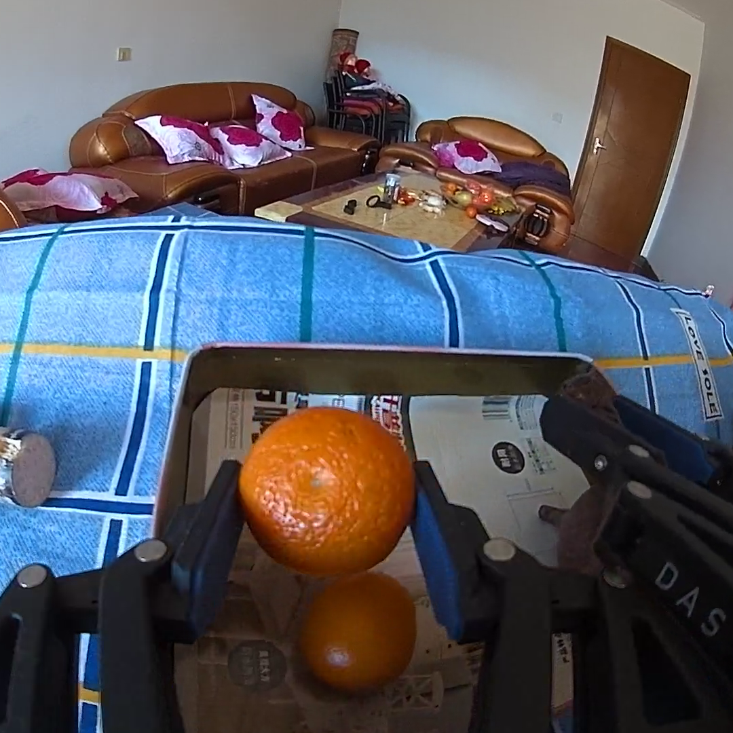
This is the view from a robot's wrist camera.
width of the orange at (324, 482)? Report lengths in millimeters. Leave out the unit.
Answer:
43
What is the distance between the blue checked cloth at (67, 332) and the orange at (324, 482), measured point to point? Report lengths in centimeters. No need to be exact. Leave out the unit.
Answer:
17
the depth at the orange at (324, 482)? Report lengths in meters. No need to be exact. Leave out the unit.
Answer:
0.09
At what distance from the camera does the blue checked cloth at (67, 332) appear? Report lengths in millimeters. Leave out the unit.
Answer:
189
